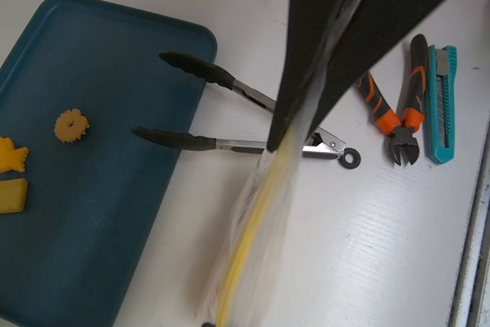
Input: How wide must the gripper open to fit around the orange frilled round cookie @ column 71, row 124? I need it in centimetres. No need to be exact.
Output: 4 cm
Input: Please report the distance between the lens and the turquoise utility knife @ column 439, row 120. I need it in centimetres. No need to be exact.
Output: Close to 30 cm.
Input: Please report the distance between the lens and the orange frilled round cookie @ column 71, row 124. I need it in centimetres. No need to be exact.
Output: The depth is 32 cm.
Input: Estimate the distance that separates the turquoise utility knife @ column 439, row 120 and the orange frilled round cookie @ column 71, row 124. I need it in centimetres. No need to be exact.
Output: ~44 cm
